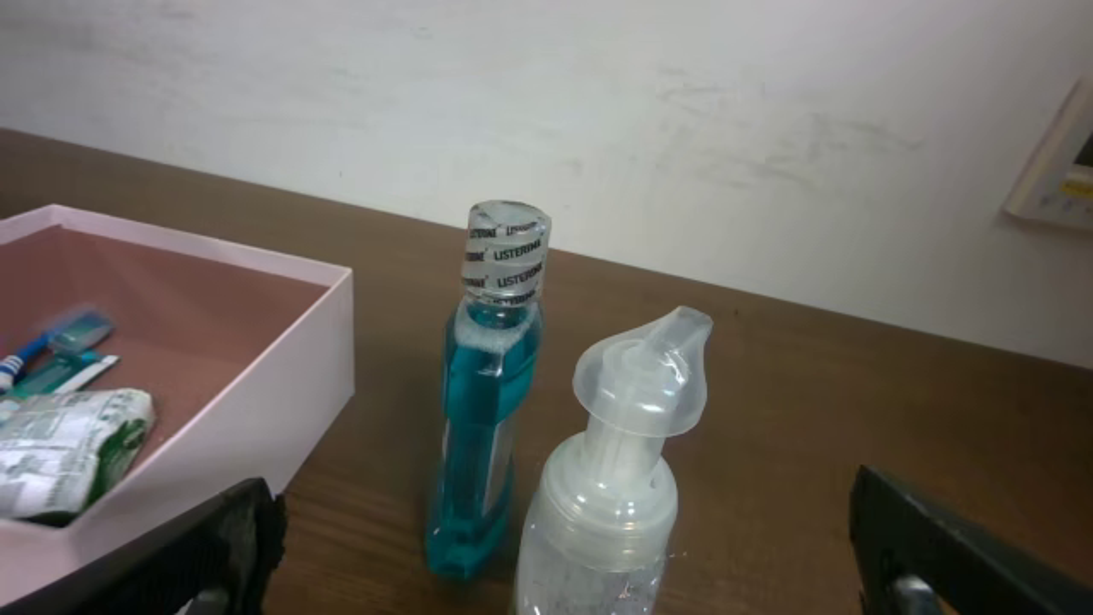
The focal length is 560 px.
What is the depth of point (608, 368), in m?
0.145
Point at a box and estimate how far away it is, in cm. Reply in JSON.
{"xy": [229, 313], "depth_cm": 34.7}
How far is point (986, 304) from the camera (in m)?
0.587
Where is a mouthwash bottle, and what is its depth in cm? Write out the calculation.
Location: (496, 323)
Edges: (444, 382), (525, 397)
Apparent size = sqrt((525 - 444)^2 + (397 - 382)^2) = 82 px
Actual size: about 3.2 cm
Distance = focal length * actual size / apparent size = 560 * 3.2 / 82 = 21.9 cm
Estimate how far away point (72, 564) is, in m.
0.159
